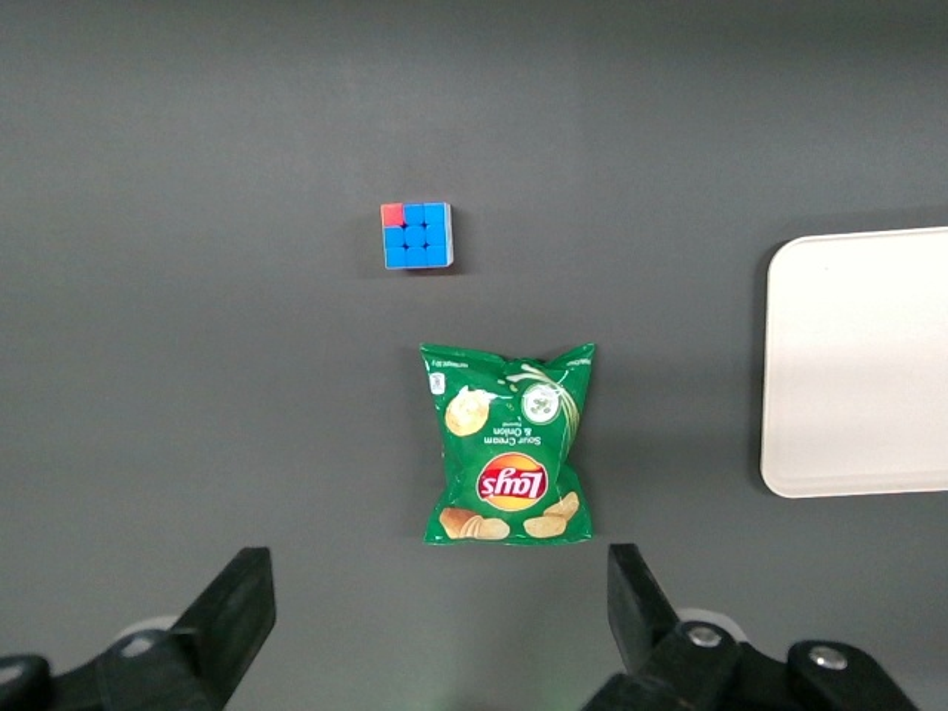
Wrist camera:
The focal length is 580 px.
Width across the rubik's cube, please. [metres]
Somewhere near 0.059 m.
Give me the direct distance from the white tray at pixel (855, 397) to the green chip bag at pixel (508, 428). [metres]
Roughly 0.349 m.
